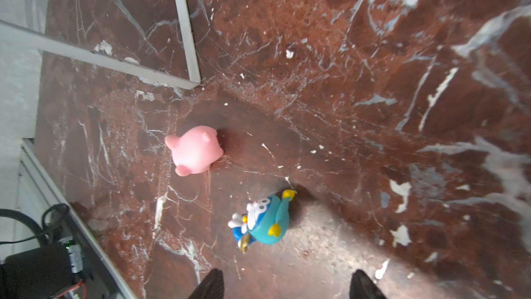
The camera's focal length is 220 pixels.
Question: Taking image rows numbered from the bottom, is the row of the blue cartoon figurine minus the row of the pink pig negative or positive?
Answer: negative

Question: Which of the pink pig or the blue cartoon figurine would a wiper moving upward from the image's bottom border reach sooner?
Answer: the blue cartoon figurine

